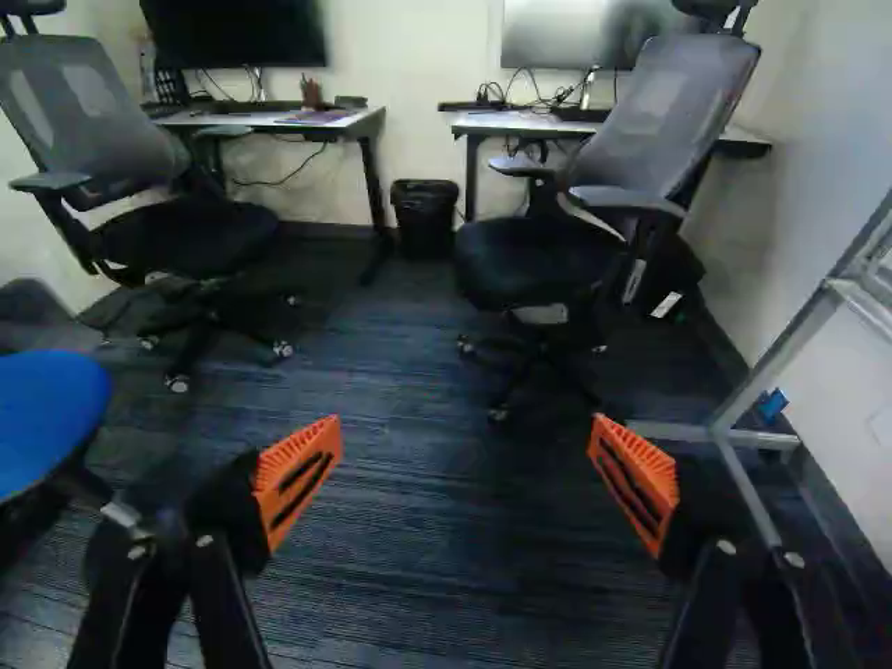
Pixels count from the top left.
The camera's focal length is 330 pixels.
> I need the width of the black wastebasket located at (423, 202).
That'd be about 1.0 ft.
